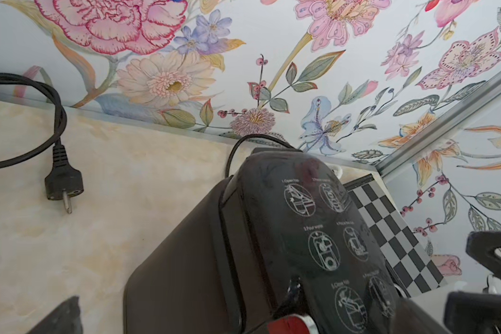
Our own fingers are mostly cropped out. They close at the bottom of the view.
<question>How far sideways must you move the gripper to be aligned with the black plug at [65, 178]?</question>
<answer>18.7 centimeters left</answer>
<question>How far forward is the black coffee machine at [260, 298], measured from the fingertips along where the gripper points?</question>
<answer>about 5.9 centimeters</answer>
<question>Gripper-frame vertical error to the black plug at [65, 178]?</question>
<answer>10.2 centimeters down</answer>
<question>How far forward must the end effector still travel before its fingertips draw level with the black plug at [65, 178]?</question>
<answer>about 22.5 centimeters</answer>
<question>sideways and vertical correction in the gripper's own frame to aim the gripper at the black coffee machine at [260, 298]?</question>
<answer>1.2 centimeters right; 6.8 centimeters down</answer>
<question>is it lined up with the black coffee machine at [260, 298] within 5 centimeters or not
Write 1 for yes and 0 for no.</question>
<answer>0</answer>
